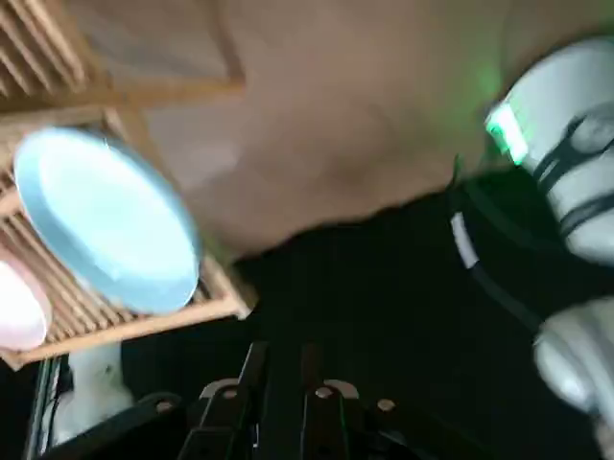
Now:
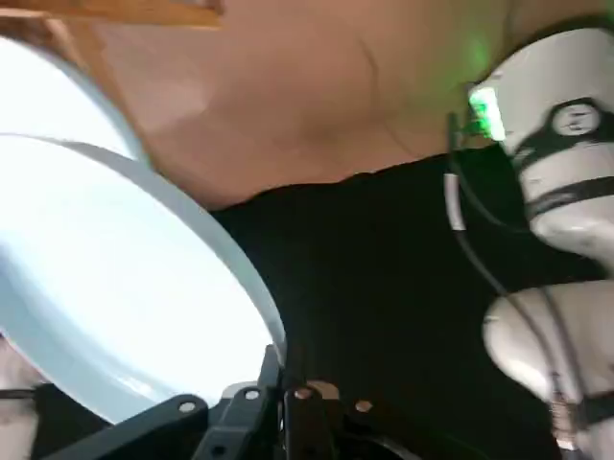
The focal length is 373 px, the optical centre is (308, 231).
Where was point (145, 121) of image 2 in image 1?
[184, 180]
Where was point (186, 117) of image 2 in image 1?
[219, 173]
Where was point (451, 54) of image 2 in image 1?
[455, 91]
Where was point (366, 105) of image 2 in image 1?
[383, 145]
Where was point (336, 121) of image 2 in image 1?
[356, 162]
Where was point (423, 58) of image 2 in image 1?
[429, 98]
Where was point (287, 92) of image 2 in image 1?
[307, 142]
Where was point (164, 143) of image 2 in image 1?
[201, 197]
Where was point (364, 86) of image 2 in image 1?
[377, 129]
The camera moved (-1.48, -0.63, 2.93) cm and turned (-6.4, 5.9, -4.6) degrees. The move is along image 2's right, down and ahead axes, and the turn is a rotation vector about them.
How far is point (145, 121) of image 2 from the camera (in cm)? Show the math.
Match in image 1: (184, 180)
Lens distortion: small
With the camera's turn undone = (184, 180) rotated by (6.4, -5.9, 4.6) degrees = (143, 122)
Shift in x = 143 - 145 = -2 px, too small to triangulate
Estimated depth ≈ 55.6 cm
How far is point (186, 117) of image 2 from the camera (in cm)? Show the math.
Match in image 1: (219, 173)
Lens distortion: small
With the camera's turn undone = (219, 173) rotated by (6.4, -5.9, 4.6) degrees = (181, 118)
Shift in x = 181 - 186 = -5 px, too small to triangulate
Estimated depth ≈ 55.3 cm
